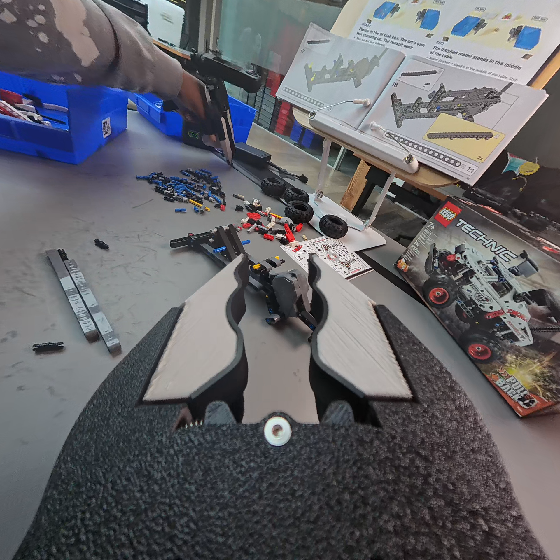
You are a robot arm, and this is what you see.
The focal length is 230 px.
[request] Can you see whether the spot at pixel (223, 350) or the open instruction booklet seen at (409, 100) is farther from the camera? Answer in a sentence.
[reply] Depth comparison of the spot at pixel (223, 350) and the open instruction booklet seen at (409, 100): the farther is the open instruction booklet seen at (409, 100).
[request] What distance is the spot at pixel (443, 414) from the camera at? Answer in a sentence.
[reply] Looking through the camera, the spot at pixel (443, 414) is about 59 mm away.
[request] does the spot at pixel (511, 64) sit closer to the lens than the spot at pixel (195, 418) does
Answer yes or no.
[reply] No.
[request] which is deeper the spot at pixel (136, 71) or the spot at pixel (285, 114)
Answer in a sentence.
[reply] Between the spot at pixel (136, 71) and the spot at pixel (285, 114), the more distant from the lens is the spot at pixel (285, 114).
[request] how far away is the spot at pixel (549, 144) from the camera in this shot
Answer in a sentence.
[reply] In camera coordinates, the spot at pixel (549, 144) has a depth of 2417 mm.
